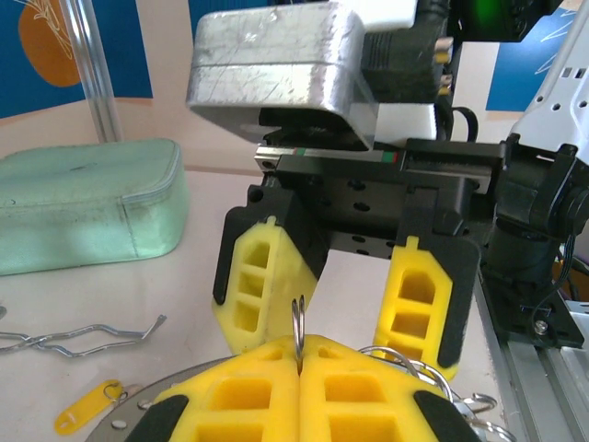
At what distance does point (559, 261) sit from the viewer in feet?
1.355

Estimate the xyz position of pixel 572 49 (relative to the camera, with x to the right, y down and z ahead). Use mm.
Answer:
(237, -146, 306)

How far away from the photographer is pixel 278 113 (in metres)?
0.089

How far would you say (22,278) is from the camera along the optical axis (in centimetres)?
41.8

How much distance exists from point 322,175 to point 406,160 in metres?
0.030

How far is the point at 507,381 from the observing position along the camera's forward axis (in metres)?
0.289

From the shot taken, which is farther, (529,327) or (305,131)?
(529,327)

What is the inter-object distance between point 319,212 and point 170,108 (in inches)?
28.13

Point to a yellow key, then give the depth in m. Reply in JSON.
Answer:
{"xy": [87, 406], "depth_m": 0.271}

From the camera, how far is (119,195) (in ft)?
1.358

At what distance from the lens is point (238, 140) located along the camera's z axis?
76.1cm

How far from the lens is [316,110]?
0.082 meters

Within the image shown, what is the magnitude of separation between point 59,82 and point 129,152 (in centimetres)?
31.6

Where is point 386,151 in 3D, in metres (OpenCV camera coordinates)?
(0.034, -0.025, 0.133)

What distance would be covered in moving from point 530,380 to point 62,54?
0.898 m

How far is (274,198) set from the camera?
14.0 cm

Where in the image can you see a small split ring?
(298, 322)

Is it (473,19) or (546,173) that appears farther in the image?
(546,173)

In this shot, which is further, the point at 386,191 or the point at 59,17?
the point at 59,17
